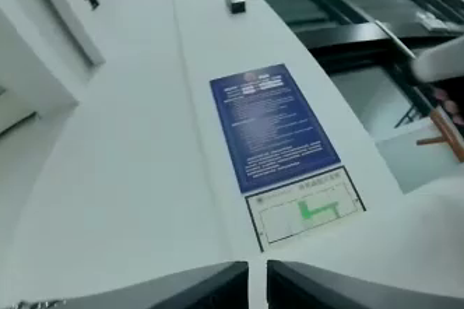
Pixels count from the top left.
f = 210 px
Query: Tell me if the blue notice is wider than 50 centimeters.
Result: No
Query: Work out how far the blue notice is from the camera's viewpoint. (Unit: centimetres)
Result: 63.3
